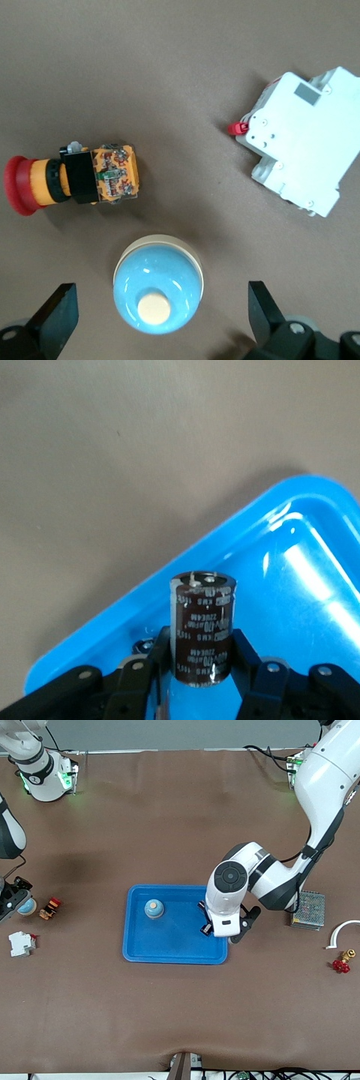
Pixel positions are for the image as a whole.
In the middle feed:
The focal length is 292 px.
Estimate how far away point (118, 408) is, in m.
0.198
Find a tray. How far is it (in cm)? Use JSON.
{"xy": [339, 585], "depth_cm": 21.1}
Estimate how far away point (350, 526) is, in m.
0.176
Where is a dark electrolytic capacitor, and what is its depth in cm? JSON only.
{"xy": [203, 631], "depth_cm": 12.4}
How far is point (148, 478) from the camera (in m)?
0.205
